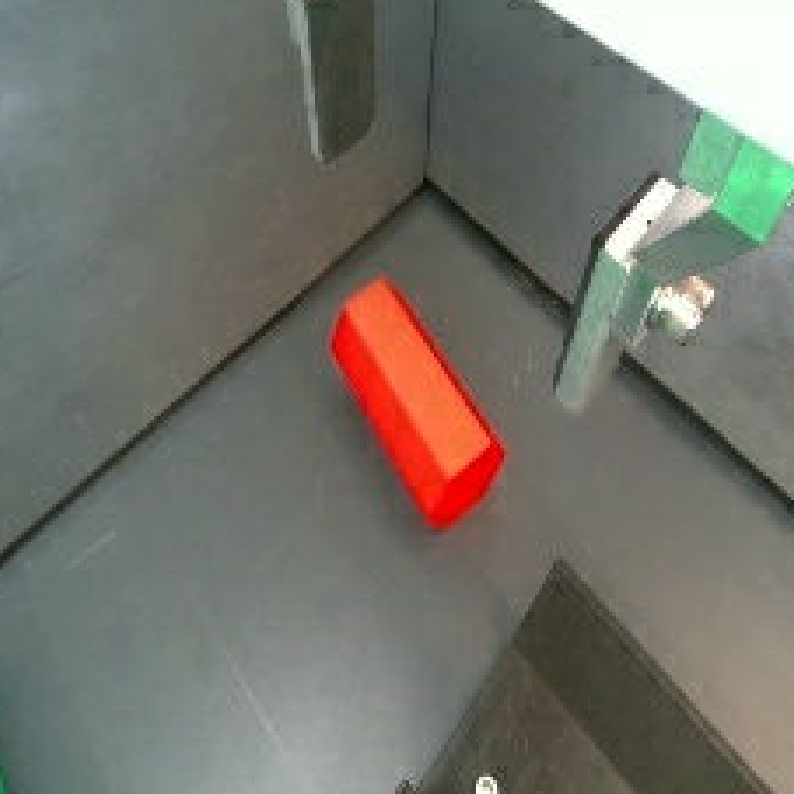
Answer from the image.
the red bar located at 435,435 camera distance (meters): 0.271
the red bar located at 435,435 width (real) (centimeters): 4.7
